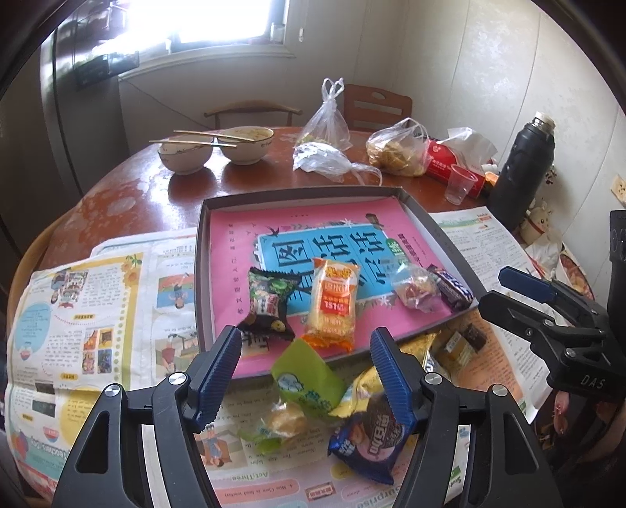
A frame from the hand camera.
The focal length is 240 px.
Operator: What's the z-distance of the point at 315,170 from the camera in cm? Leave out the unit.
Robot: 43.0
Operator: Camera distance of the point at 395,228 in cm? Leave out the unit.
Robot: 34.1
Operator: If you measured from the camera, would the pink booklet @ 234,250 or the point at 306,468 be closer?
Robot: point at 306,468
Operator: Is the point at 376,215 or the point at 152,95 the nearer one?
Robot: point at 376,215
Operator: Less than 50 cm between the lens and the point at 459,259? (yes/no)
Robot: Yes.
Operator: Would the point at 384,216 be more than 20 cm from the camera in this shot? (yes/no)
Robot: Yes.
